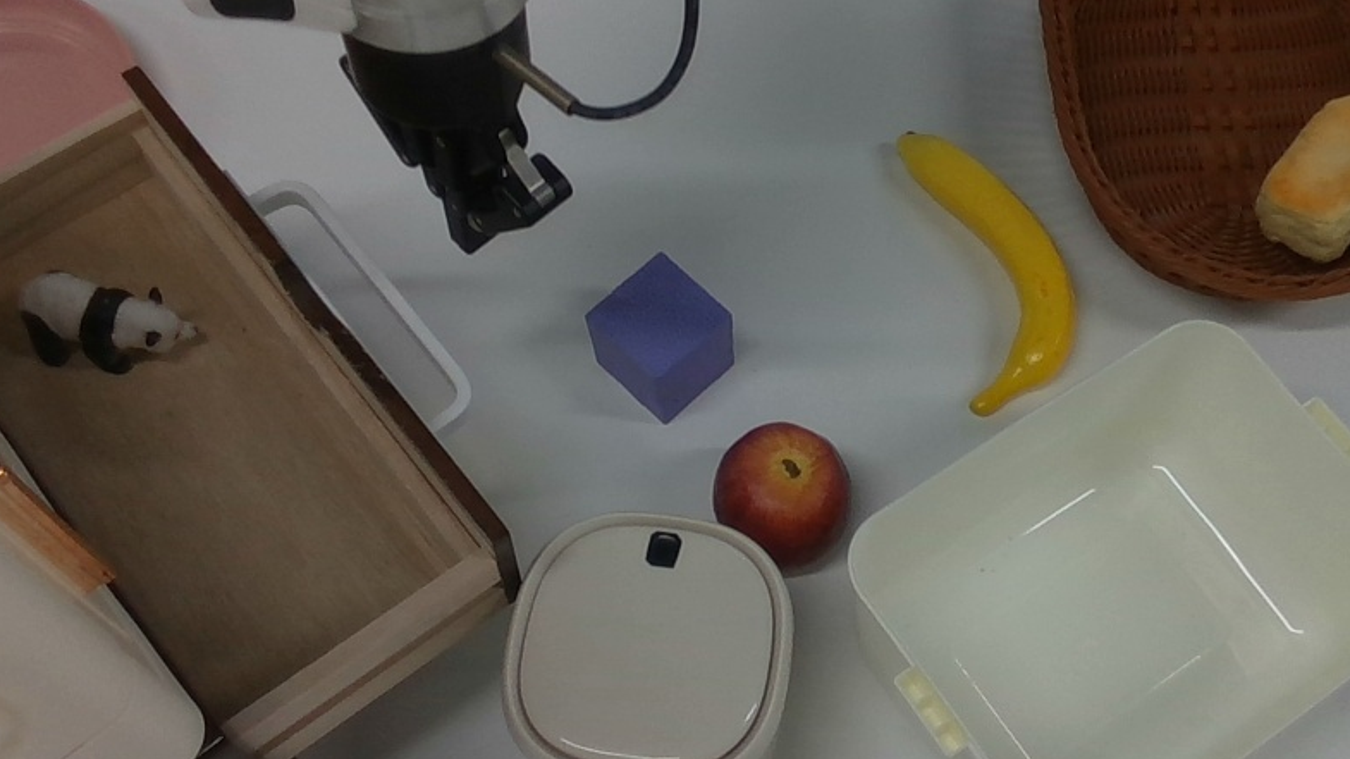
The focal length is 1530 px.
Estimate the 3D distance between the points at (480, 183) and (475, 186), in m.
0.003
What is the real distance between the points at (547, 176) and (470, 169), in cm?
3.6
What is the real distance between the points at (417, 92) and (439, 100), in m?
0.010
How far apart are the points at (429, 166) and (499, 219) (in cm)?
4.5
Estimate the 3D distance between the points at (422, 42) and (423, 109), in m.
0.049
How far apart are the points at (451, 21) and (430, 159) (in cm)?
13.9
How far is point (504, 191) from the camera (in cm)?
67.2
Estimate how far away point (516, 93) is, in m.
0.641
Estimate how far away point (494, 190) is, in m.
0.712
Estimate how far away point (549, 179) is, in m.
0.670
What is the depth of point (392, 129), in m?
0.710
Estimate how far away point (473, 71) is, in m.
0.606
